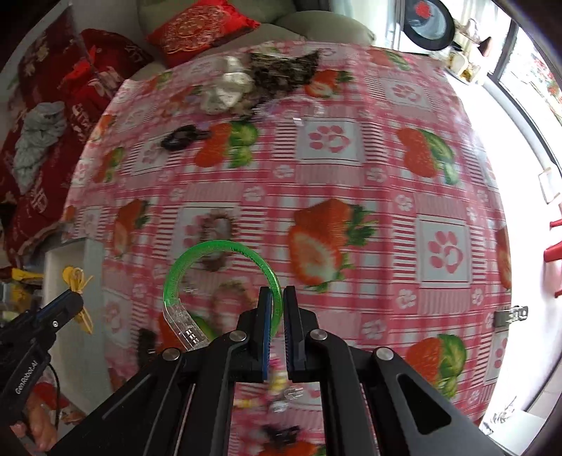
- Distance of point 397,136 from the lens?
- 210 millimetres
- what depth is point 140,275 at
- 222 millimetres
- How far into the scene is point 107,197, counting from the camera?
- 276 millimetres
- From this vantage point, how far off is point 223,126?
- 260 millimetres
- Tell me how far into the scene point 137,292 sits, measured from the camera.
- 217 millimetres
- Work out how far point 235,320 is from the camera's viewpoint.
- 190 millimetres
